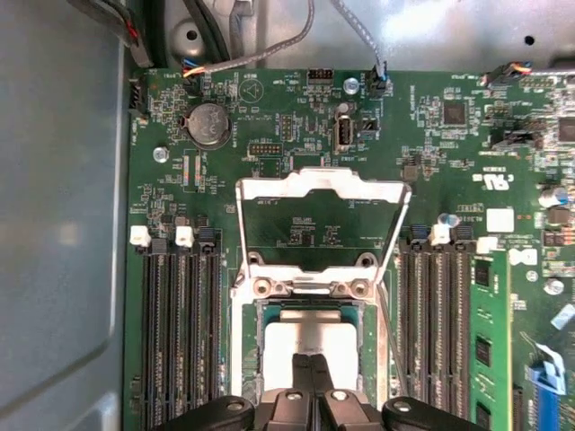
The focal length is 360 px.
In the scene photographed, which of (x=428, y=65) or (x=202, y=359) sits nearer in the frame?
(x=202, y=359)

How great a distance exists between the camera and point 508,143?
16.8 centimetres

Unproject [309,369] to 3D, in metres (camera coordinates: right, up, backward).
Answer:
(0.008, -0.058, -0.136)

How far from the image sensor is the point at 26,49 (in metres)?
0.111

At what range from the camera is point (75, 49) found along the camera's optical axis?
136 mm

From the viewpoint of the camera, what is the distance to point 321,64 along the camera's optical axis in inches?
7.59

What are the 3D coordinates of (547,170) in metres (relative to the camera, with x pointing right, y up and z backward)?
(0.130, 0.025, -0.176)

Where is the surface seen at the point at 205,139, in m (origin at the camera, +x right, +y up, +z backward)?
(-0.040, 0.039, -0.172)

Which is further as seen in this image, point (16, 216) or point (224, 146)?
point (224, 146)

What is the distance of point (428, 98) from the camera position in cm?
17.8

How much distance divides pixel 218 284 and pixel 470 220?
0.128 meters

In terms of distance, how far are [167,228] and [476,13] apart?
0.203m

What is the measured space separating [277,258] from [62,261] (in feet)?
0.296

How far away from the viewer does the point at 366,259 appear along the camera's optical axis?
0.175 meters

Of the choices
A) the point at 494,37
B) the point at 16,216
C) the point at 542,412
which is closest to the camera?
the point at 16,216

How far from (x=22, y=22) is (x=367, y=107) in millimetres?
140

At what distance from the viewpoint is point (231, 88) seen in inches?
7.01

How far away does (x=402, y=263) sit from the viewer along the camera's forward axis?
17.2 centimetres

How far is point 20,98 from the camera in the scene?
0.356 ft

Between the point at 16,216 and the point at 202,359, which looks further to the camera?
the point at 202,359

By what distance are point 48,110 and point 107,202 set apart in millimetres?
50

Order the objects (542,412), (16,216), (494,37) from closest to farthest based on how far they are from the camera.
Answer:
(16,216) → (542,412) → (494,37)

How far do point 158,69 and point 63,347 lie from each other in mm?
134
